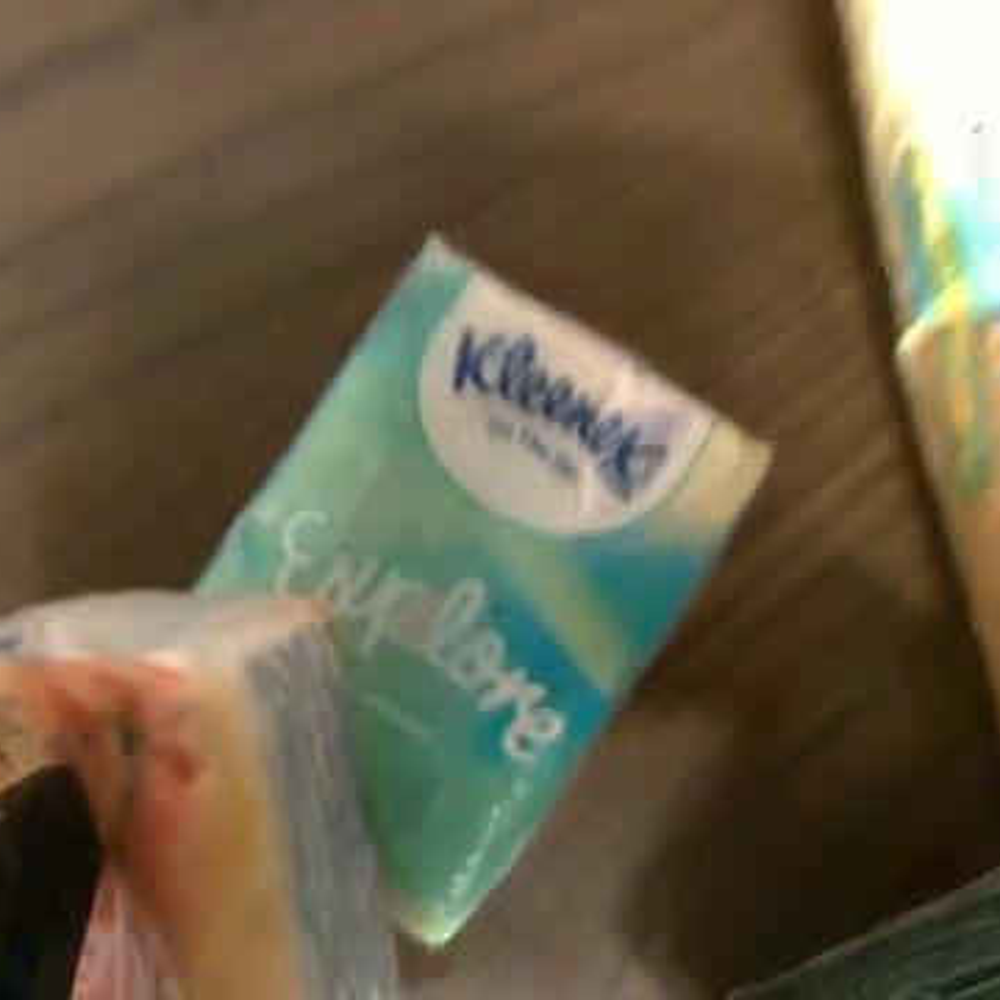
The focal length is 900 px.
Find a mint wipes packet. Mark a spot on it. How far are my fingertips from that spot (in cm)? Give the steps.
Where the fingertips would meet: pixel (523, 827), depth ≈ 9.5 cm
Mint wipes packet: pixel (498, 501), depth ≈ 11.2 cm
Ahead = object depth - fingertip depth = 11.2 - 9.5 = 1.7 cm
Right of the fingertips ≈ -0.3 cm
Down from the fingertips ≈ -3.4 cm
Total distance = √(ahead² + right² + down²) = √(1.7² + (-0.3)² + (-3.4)²) = 3.8 cm
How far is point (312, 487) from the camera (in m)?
0.115
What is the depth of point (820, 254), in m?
0.146
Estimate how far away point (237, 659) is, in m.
0.089
